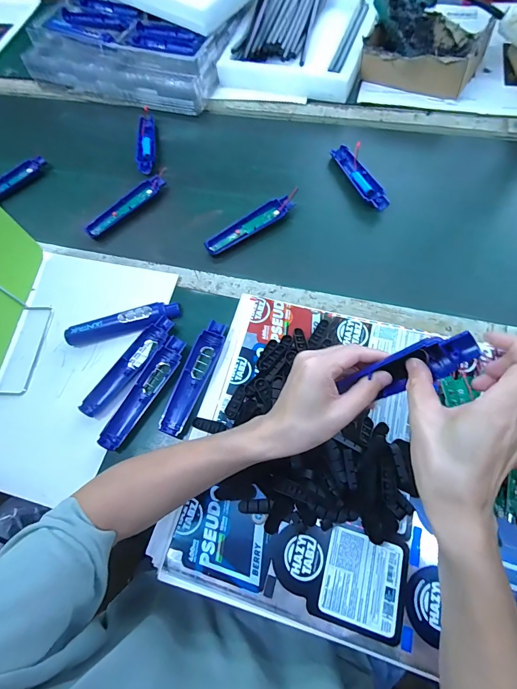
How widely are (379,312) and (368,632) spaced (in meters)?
0.39

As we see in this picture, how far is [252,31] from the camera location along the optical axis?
755 millimetres

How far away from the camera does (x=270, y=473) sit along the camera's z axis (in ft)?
1.33

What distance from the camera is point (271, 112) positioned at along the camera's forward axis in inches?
28.06

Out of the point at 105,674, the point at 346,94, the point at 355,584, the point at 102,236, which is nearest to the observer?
the point at 105,674

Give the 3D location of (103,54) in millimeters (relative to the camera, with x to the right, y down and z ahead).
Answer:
(-335, -628, 740)

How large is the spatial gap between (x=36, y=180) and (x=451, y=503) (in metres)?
0.89

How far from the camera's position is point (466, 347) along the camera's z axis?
27.6cm

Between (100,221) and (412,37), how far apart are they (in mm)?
701

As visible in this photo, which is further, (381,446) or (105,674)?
(381,446)

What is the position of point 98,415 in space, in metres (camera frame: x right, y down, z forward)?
(-0.223, 0.100, 0.482)

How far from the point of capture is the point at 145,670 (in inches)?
11.72

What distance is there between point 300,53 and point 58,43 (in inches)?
22.41

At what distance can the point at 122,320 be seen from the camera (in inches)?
20.54

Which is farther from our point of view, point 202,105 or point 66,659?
point 202,105

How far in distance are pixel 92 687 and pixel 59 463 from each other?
277 millimetres

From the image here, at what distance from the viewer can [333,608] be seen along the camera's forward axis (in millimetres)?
362

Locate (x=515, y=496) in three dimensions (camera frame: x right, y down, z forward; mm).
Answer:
(289, 171, 378)

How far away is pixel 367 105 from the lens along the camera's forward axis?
69.6 centimetres

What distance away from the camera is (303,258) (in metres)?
0.60

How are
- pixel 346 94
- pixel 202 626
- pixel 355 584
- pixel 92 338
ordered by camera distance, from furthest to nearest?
pixel 346 94 > pixel 92 338 > pixel 202 626 > pixel 355 584

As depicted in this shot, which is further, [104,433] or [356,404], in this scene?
[104,433]

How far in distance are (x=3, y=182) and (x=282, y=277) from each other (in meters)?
0.59
